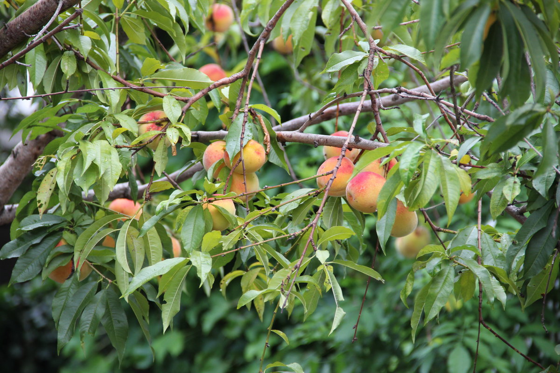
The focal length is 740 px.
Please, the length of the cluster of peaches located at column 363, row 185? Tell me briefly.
172 millimeters end to end.

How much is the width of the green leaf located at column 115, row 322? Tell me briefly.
Maybe 38 millimeters.

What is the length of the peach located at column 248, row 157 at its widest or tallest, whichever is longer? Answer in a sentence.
I'd put the peach located at column 248, row 157 at 60 millimeters.

